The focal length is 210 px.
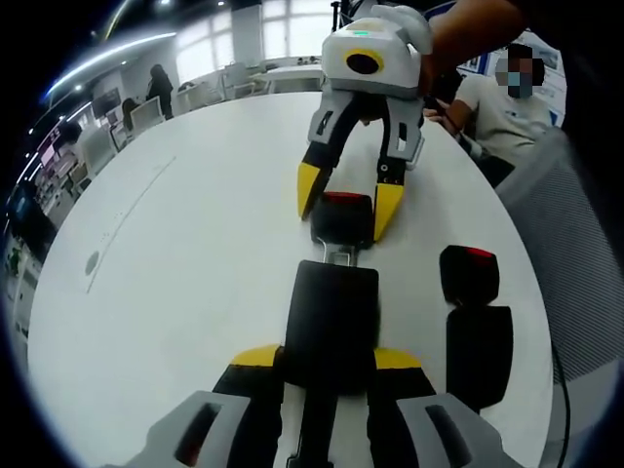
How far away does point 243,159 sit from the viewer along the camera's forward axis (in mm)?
269

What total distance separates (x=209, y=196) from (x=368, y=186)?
19.2 cm

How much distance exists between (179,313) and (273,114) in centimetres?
44.8

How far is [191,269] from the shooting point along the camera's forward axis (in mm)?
163

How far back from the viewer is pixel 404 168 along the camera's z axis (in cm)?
15.2

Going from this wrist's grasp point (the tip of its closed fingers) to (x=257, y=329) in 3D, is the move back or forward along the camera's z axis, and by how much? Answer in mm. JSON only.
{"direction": "forward", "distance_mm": 20}

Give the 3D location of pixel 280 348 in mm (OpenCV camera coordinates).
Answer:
(-23, 54, 103)

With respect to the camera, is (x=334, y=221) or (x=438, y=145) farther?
(x=438, y=145)

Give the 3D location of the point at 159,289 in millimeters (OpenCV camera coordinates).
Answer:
(-155, 38, 150)

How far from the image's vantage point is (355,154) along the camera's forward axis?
0.269 metres

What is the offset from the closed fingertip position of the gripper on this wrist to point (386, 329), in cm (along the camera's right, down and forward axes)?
(4.3, -0.2, 1.9)

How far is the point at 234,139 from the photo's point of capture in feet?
1.045

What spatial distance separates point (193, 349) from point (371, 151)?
0.321m

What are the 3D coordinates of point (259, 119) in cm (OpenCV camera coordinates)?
(-13.7, -29.1, 38.0)

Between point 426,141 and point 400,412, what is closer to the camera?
point 400,412

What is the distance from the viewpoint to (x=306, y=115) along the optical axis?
37.7 cm

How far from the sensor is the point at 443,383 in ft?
0.347

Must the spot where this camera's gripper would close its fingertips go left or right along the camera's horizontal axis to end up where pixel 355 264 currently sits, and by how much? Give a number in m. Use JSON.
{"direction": "right", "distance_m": 0.024}

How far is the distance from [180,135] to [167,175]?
9.44 inches

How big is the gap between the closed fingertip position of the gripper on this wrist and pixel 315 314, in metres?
0.021

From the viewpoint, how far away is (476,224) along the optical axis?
0.193m

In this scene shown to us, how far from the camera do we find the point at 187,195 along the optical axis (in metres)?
0.227

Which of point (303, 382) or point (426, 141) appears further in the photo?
point (426, 141)

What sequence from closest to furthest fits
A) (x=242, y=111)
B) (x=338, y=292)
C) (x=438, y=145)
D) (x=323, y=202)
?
(x=338, y=292)
(x=323, y=202)
(x=438, y=145)
(x=242, y=111)

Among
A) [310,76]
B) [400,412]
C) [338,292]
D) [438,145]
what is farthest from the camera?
[310,76]

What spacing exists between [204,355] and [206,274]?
0.071m

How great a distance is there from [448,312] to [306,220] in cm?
15.1
